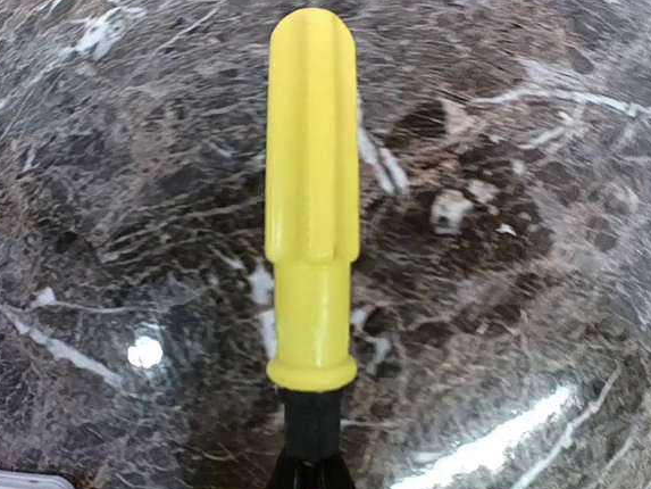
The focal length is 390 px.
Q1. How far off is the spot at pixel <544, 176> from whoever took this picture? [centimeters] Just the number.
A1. 13.2

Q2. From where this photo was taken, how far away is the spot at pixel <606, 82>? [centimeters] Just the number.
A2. 14.5

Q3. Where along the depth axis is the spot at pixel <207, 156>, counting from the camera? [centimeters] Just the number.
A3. 12.4

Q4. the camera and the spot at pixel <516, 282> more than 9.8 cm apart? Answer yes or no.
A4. Yes

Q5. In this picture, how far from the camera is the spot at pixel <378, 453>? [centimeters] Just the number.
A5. 11.1

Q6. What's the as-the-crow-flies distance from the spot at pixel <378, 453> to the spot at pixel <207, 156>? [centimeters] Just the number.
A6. 11.2

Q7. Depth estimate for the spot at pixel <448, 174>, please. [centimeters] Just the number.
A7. 12.9

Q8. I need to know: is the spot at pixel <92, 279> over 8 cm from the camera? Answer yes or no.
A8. Yes

